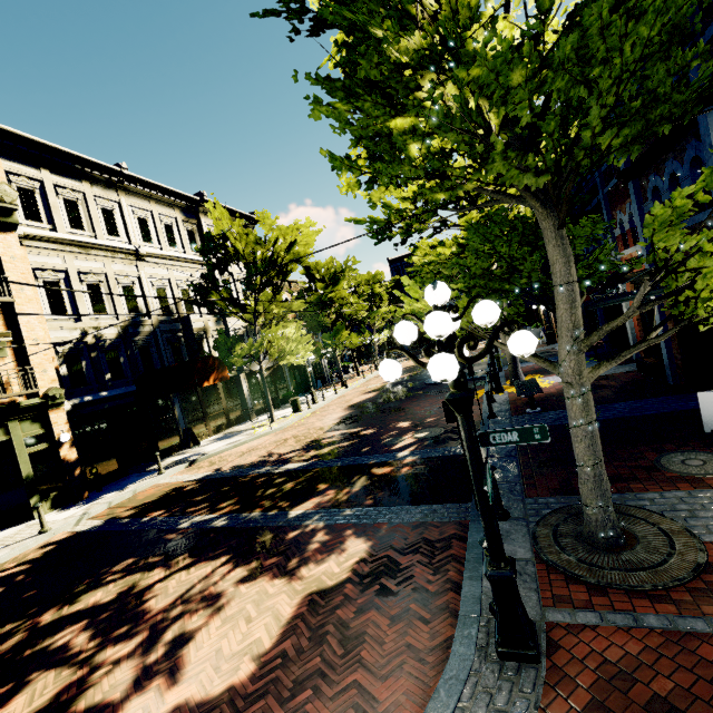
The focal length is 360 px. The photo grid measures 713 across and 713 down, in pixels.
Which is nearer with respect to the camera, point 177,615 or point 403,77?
point 403,77

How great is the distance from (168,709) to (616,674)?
4.58 m

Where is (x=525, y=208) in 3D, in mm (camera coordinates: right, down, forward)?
(6340, -5545, 13391)

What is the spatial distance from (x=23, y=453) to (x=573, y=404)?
15873mm

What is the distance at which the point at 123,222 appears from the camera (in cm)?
1777

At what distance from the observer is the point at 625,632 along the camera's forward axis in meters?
3.47

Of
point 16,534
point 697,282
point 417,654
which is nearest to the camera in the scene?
point 697,282

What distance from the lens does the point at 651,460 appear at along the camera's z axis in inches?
255

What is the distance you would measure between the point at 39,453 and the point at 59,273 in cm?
719

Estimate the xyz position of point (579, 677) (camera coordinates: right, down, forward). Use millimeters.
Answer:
(1976, 2844, 3154)

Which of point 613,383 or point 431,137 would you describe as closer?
point 431,137

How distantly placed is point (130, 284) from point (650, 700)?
68.1 ft

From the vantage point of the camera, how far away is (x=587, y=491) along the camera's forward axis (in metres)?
4.64

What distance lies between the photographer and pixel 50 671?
4.96 metres

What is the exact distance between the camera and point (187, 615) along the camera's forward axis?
17.8ft

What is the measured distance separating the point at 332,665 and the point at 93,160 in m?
20.8

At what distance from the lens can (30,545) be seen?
9859mm

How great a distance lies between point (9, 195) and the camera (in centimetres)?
1238

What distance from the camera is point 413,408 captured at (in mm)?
15664

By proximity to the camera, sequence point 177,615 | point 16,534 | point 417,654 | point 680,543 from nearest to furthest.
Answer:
point 417,654
point 680,543
point 177,615
point 16,534

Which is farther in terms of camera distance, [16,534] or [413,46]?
[16,534]

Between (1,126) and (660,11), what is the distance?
19431 millimetres

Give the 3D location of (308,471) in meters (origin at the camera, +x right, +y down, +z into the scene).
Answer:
(-1.45, 3.45, 10.66)
